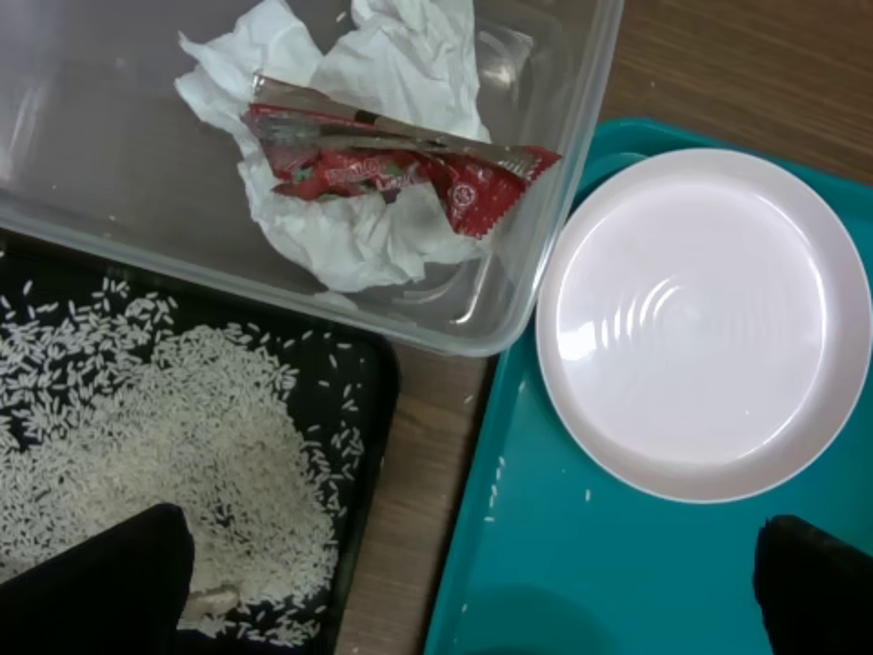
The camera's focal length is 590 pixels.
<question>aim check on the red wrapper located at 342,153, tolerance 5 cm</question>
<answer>No</answer>
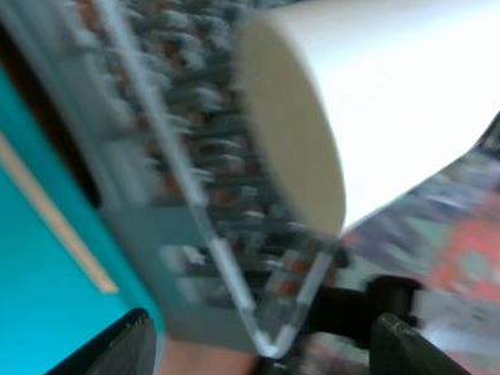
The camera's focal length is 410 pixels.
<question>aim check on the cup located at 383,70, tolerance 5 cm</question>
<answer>No</answer>
